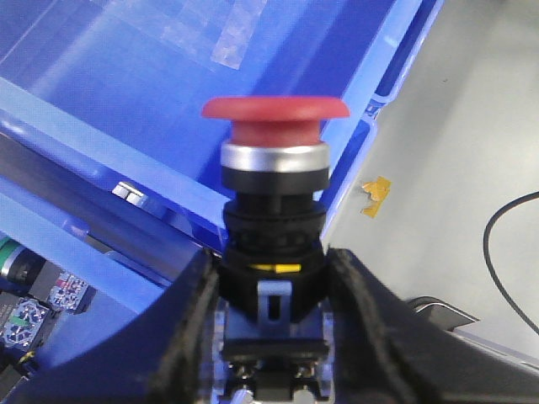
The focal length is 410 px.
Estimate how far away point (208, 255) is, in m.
0.11
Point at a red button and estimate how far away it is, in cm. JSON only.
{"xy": [264, 121], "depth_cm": 9.2}
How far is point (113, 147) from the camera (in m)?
0.21
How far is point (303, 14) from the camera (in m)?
0.45
